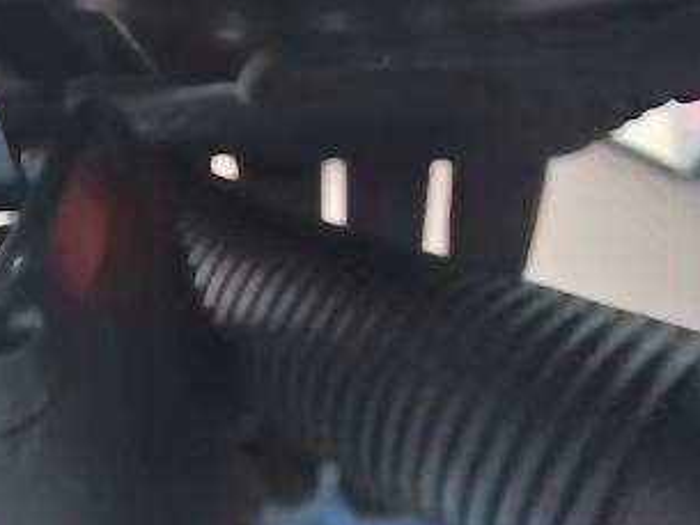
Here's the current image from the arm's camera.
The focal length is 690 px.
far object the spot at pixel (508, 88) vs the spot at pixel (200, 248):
The spot at pixel (200, 248)
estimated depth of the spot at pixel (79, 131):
78 mm
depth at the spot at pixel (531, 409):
75 mm
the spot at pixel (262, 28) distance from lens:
70 mm
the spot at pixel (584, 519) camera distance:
69 mm
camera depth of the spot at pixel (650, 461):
69 mm
